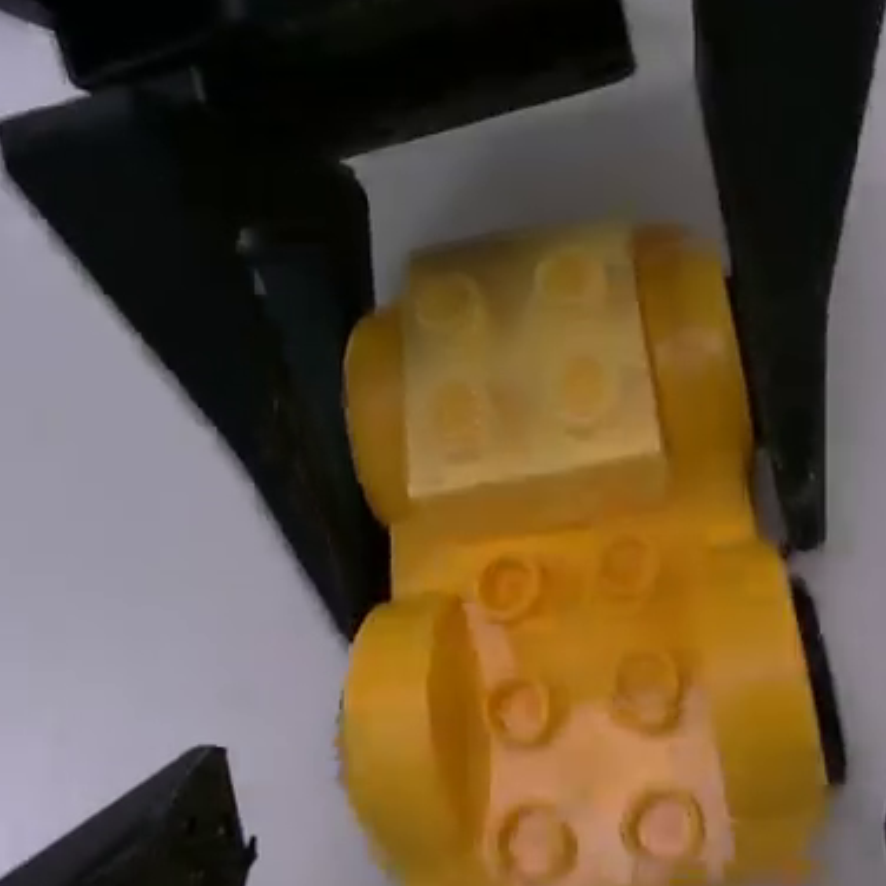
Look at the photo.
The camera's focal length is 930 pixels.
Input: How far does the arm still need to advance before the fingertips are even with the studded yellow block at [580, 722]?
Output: 0.8 inches
